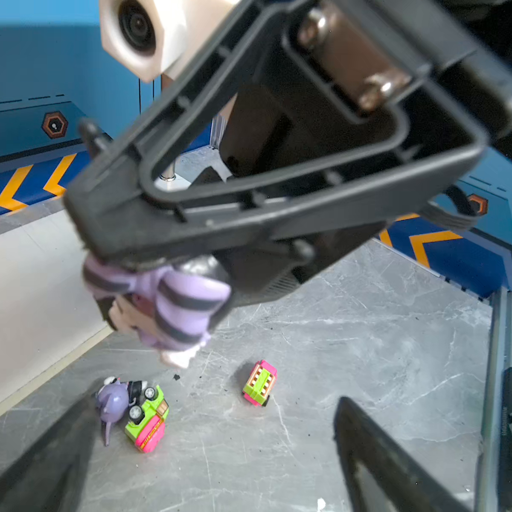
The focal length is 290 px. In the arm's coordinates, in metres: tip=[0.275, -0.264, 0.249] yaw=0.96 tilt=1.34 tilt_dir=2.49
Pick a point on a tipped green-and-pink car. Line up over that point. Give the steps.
Tipped green-and-pink car: pixel (149, 421)
Where the gripper would land: (212, 416)
Error right in the picture ≈ -0.031 m
Error up in the picture ≈ 0.076 m
Picture right, in the arm's axes = (cos(yaw), sin(yaw)) = (cos(0.96), sin(0.96)) = (0.574, 0.819)
Picture up, in the arm's axes = (-sin(yaw), cos(yaw)) = (-0.819, 0.574)
Move = error right × picture right + error up × picture up = -0.031 × (0.574, 0.819) + 0.076 × (-0.819, 0.574) = (-0.080, 0.018) m
Target = tip + move = (0.275, -0.264) + (-0.080, 0.018) = (0.195, -0.246) m
Distance to move = √((-0.080)² + 0.018²) = 0.082 m
Lined up already (within 0.02 m)? 0.082 ≥ 0.02, so no
